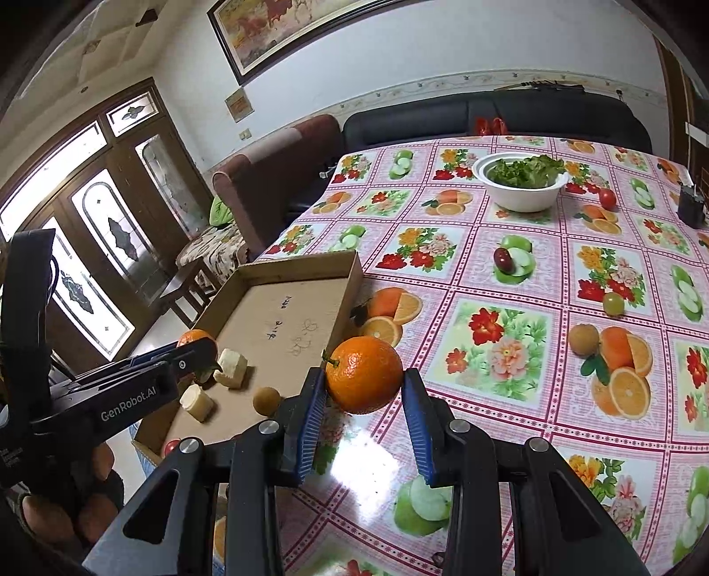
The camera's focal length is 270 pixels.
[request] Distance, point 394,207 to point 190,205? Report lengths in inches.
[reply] around 128.6 in
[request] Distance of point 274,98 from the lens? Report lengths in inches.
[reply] around 66.4 in
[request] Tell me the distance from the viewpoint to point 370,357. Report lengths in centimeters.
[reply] around 11.2 cm
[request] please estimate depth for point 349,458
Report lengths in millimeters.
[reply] around 188 mm
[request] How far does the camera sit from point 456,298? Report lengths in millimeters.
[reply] around 269 mm
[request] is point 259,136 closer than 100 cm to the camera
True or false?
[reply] false
